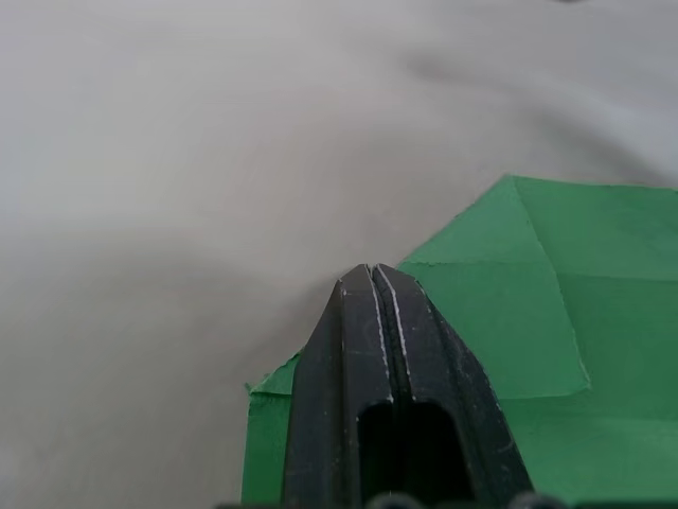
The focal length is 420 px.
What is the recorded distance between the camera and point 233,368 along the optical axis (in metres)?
0.094

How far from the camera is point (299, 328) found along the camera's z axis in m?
0.101

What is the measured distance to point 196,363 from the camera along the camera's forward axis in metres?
0.094

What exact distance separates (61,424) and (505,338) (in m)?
0.098

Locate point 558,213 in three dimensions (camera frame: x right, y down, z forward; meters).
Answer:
(0.064, -0.012, 0.121)

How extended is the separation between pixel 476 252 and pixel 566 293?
2.5cm

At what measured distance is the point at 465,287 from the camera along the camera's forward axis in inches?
4.04

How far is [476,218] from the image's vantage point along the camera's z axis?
4.55 inches

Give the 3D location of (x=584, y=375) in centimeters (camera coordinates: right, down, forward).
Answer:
(5.6, 2.8, 9.4)

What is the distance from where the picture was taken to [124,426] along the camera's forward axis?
0.086 meters

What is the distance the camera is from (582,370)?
95mm

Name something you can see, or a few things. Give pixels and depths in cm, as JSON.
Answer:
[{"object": "green paper", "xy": [529, 319], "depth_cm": 10.0}]

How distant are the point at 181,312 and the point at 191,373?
0.015 m

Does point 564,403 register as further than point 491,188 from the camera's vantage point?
No

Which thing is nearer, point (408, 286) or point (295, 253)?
point (408, 286)

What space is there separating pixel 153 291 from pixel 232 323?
21 millimetres

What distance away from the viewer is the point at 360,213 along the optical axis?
12.1 cm

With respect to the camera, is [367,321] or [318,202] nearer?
[367,321]
